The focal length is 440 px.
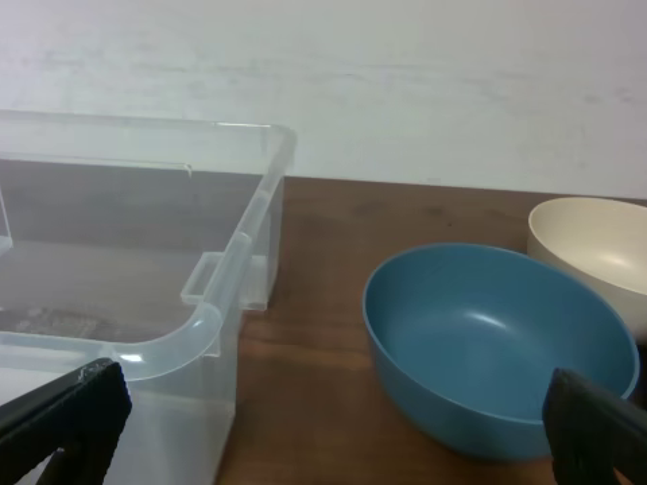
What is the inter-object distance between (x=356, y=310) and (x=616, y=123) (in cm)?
42.2

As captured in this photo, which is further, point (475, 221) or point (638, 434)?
point (475, 221)

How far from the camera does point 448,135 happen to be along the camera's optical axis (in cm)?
56.0

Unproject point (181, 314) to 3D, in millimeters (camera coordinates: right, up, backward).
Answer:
(-117, -59, -362)

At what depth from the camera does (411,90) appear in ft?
1.76

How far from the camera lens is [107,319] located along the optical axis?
35.4 cm

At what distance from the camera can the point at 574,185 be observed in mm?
581

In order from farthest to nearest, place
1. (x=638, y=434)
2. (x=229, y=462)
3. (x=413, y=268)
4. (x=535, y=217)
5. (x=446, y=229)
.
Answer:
(x=446, y=229)
(x=535, y=217)
(x=413, y=268)
(x=229, y=462)
(x=638, y=434)

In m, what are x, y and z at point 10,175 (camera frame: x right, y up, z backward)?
(-0.295, 0.063, -0.411)

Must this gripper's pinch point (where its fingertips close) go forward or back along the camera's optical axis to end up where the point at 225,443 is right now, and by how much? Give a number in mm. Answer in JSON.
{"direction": "forward", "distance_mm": 174}

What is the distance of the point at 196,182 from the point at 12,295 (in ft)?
0.60

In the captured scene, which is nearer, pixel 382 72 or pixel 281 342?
pixel 281 342

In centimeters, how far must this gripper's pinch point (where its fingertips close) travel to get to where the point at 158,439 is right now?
13.2

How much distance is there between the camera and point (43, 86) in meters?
0.59

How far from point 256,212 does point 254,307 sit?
0.14 metres

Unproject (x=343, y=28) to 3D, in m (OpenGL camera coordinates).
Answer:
(0.023, 0.249, -0.507)

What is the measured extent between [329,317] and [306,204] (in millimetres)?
214

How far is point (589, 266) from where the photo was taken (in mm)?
433

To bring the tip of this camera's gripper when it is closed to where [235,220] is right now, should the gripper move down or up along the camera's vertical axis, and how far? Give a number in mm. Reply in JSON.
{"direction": "up", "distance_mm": 56}

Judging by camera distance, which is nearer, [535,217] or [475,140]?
[535,217]

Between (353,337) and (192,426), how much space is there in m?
0.17

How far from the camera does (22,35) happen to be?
1.820ft

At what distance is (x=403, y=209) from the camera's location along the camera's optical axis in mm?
544

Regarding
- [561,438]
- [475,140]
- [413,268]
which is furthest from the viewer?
[475,140]

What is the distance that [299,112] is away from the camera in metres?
0.56

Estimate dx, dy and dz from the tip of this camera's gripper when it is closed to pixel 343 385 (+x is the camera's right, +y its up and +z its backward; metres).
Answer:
(0.013, -0.067, -0.214)
